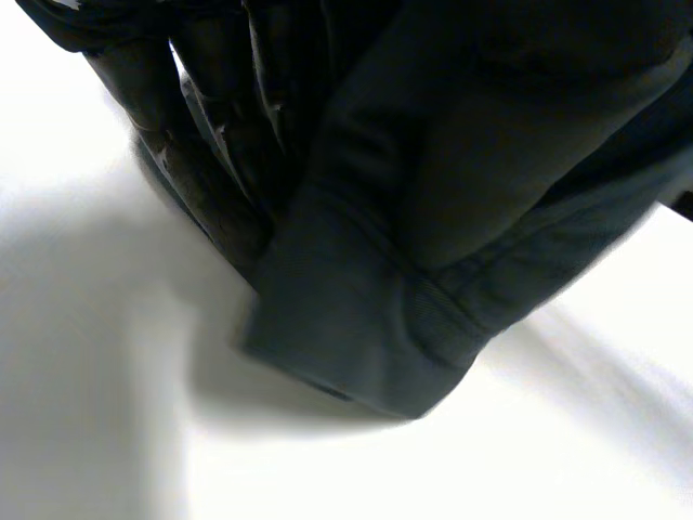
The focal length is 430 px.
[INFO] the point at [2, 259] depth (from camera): 7.9 inches.
